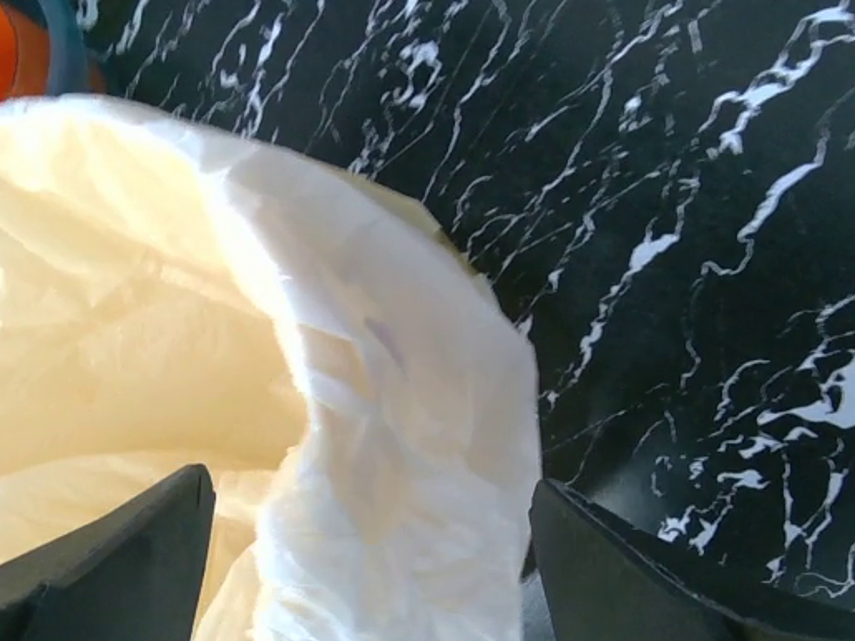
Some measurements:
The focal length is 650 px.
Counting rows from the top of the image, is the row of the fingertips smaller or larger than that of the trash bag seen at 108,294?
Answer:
larger
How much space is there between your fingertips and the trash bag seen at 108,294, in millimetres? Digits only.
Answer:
232
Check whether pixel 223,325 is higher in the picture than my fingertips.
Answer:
yes
